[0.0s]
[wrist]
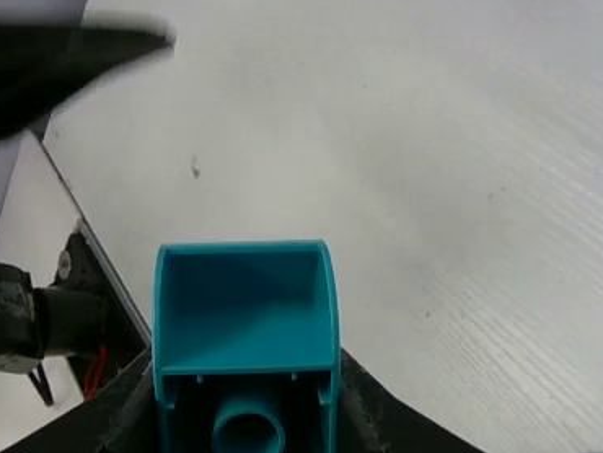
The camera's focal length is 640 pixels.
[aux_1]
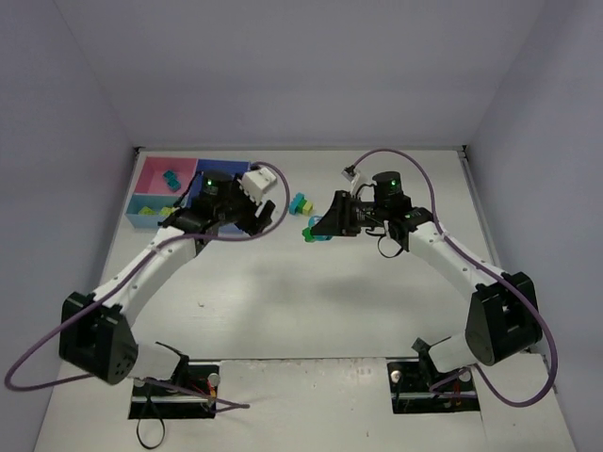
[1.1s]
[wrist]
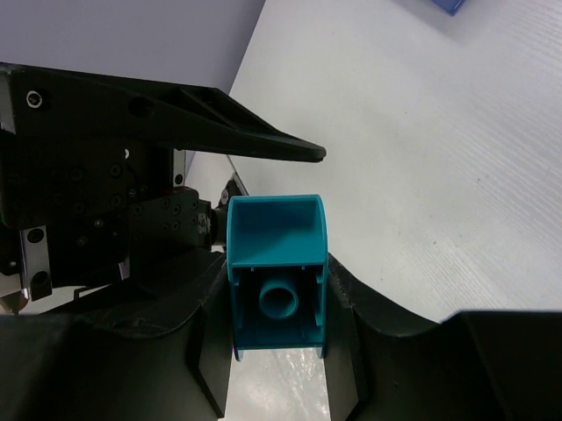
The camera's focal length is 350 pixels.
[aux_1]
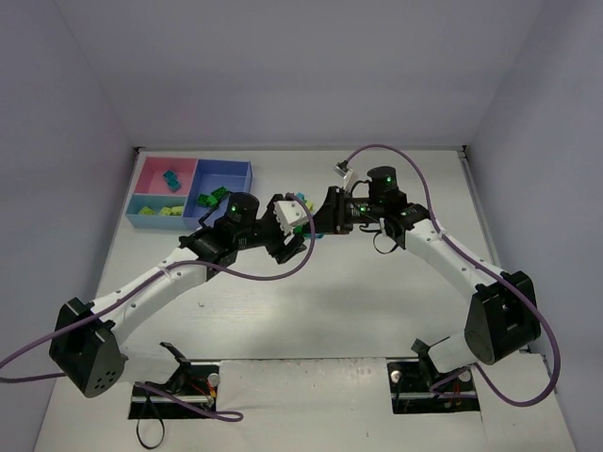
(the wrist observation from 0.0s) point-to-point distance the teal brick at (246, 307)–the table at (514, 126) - 0.23 meters
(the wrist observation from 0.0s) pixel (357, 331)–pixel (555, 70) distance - 0.17 meters
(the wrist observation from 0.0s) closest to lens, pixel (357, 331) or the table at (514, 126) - the table at (514, 126)
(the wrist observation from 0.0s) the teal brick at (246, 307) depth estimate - 0.13 meters
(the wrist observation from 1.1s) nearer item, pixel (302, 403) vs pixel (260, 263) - pixel (260, 263)
